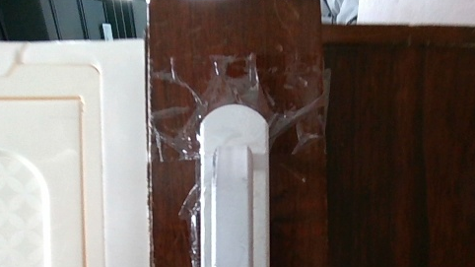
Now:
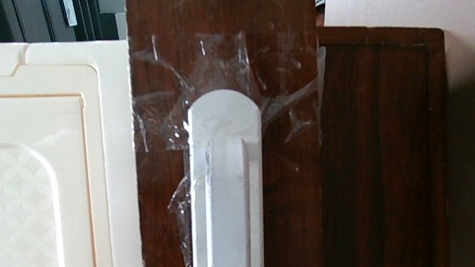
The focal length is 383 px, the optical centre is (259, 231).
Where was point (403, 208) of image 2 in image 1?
[451, 237]
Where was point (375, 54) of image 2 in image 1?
[419, 55]
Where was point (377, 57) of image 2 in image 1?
[422, 59]
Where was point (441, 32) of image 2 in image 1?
out of view
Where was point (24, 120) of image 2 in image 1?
[16, 125]
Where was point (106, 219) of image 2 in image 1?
[101, 238]
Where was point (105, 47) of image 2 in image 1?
[110, 47]
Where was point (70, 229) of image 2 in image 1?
[60, 248]
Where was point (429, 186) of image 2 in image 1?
out of view
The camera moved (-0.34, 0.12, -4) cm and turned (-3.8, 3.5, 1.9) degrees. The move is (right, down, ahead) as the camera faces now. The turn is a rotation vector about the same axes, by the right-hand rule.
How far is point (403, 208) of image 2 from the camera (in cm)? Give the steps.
Same point in image 1: (451, 237)
Lens distortion: small
Corrected for the turn = (451, 237) rotated by (3.8, -3.5, -1.9) degrees = (423, 206)
Parallax in x = 423 - 403 = 20 px
Pixels from centre = 423 - 259 = 164 px
Depth = (focal length * move right - pixels from centre * move ahead) / parallax = (383 * (-0.34) - 164 * (-4)) / 20 = (-130.22 - (-656)) / 20 = 525.78 / 20 = 26.3 cm
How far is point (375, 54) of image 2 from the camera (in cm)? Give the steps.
Same point in image 1: (419, 55)
Lens distortion: small
Corrected for the turn = (419, 55) rotated by (3.8, -3.5, -1.9) degrees = (391, 23)
Parallax in y = 23 - 54 = -31 px
Pixels from centre = 23 - 231 = -208 px
Depth = (focal length * move down - pixels from centre * move ahead) / parallax = (383 * 0.12 - (-208) * (-4)) / (-31) = (45.96 - 832) / (-31) = -786.04 / (-31) = 25.4 cm
